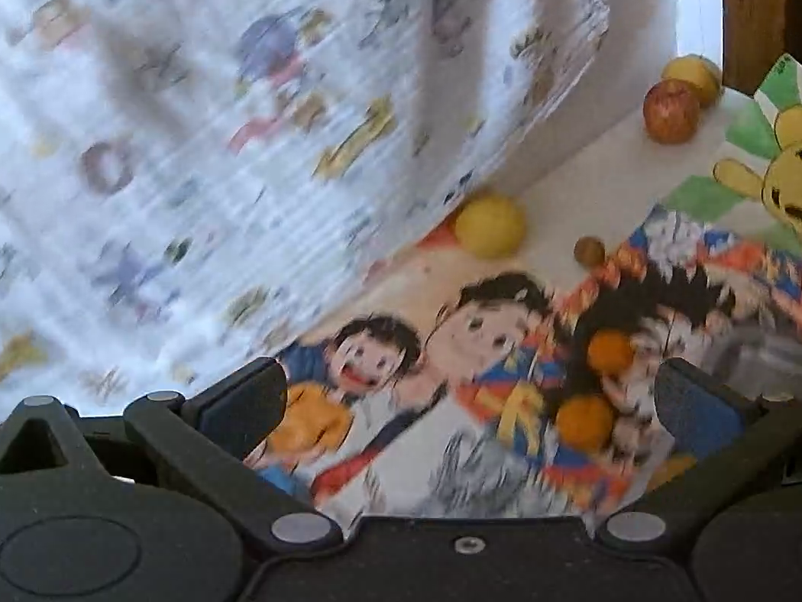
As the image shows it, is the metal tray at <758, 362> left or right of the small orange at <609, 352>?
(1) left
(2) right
(2) right
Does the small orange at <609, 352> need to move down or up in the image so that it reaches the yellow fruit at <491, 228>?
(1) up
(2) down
(1) up
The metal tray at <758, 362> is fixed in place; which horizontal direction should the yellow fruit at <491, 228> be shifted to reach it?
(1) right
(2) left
(1) right
